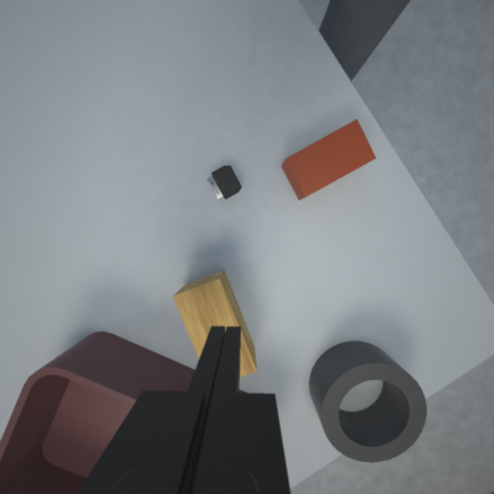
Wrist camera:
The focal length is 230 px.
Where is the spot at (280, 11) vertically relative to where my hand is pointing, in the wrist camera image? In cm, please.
Up by 29.8cm.

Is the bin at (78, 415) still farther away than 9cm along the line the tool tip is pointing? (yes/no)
Yes.

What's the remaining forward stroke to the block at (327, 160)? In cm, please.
13.8cm.

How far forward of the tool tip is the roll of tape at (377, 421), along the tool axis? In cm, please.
14.5cm.

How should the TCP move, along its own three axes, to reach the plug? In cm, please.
Left by 1.6cm, up by 10.9cm, forward by 15.6cm.

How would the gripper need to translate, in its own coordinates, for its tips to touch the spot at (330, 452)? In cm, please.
Right by 11.8cm, down by 23.4cm, forward by 16.5cm.

